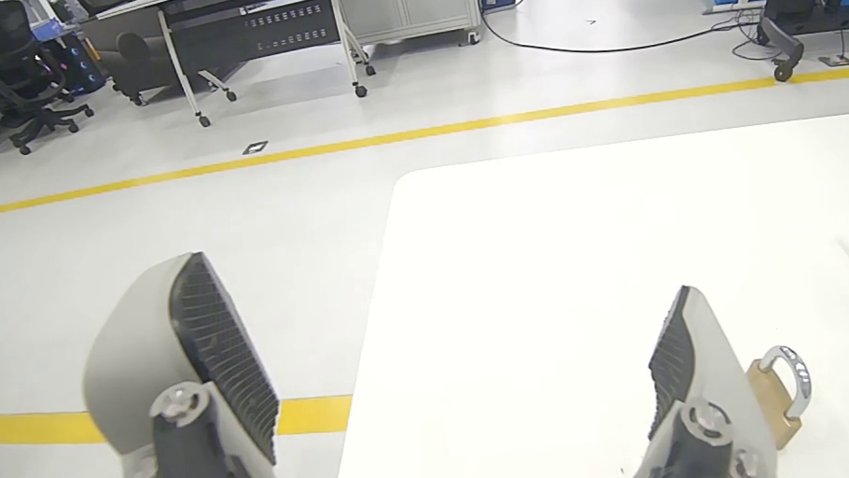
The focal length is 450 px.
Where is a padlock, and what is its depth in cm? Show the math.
Pixel: (781, 408)
Edge pixels: (767, 351), (800, 426)
Span in pixels = √((800 − 767)² + (426 − 351)²) = 82 px
Actual span ≈ 4.4 cm
Distance from the camera = focal length × actual span ÷ span in pixels = 450 × 4.4 ÷ 82 = 24.1 cm
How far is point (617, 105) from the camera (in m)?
2.083
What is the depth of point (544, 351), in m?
0.333
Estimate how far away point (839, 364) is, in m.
0.287
